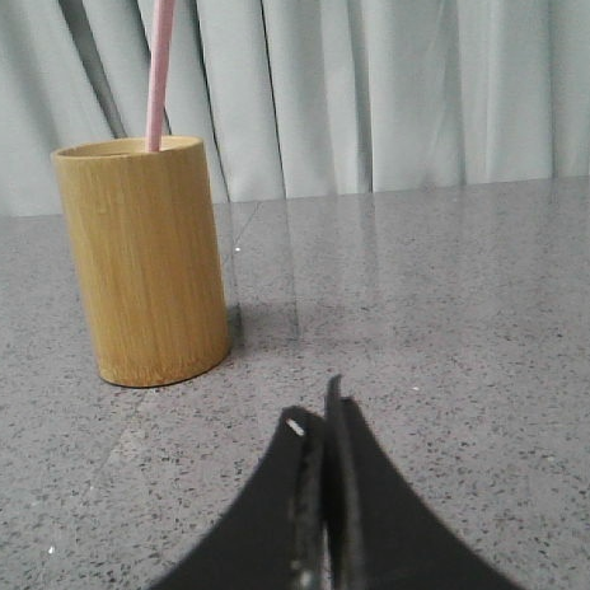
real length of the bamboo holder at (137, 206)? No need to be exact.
15cm
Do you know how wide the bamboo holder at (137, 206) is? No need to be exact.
8cm
